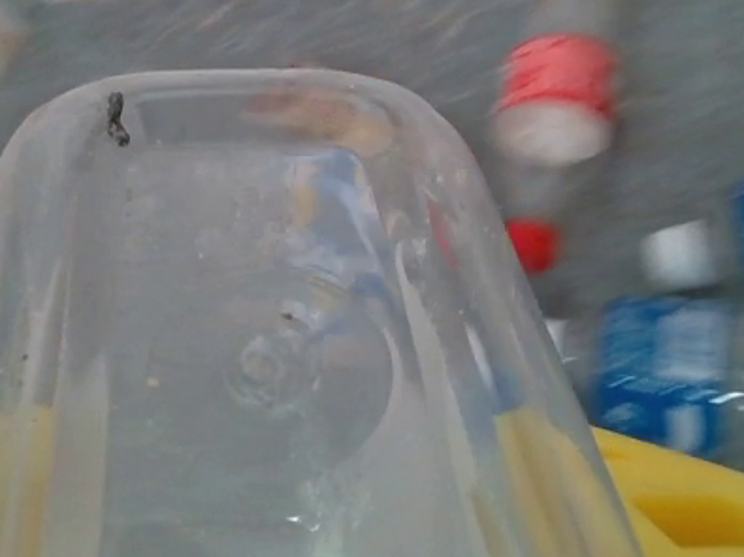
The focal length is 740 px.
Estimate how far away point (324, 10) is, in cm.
60.7
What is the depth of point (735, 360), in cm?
28.8
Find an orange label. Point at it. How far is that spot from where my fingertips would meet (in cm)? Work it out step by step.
Where the fingertips would meet: at (304, 449), depth ≈ 9.3 cm
Orange label: at (550, 66), depth ≈ 40.0 cm
Ahead = object depth − fingertip depth = 40.0 − 9.3 = 30.7 cm
Right of the fingertips ≈ 13.5 cm
Down from the fingertips ≈ -9.3 cm
Straight-line distance = √(ahead² + right² + down²) = √(30.7² + 13.5² + (-9.3)²) = 34.8 cm
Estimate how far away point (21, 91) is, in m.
0.759
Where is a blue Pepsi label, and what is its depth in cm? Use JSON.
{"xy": [660, 386], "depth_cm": 29.4}
